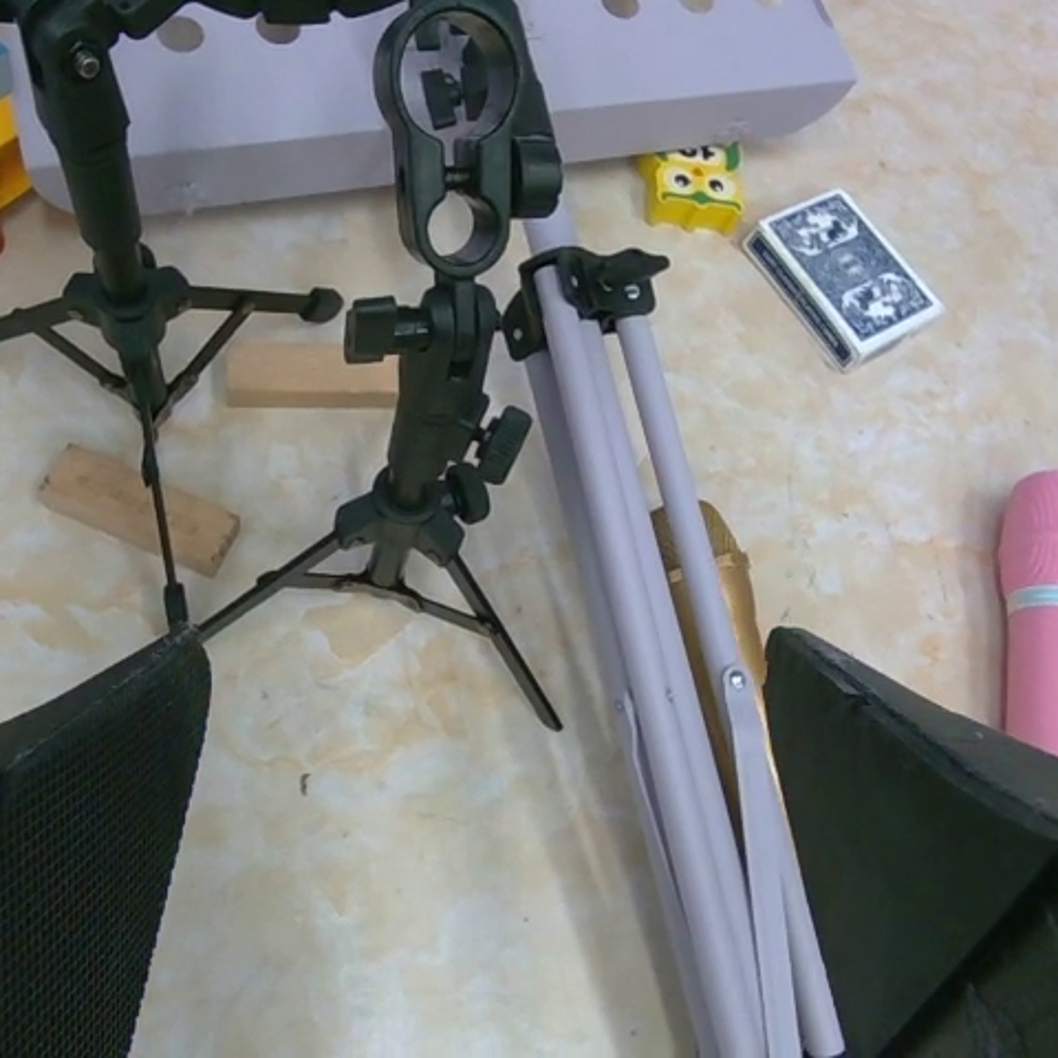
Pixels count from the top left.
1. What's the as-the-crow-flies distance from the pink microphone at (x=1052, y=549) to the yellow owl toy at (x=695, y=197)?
24.2 centimetres
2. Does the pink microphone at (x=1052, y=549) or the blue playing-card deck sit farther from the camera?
The blue playing-card deck
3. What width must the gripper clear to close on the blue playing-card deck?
8.9 centimetres
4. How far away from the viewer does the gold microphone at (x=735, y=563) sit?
37.6 centimetres
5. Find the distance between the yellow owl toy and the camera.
49.3 centimetres
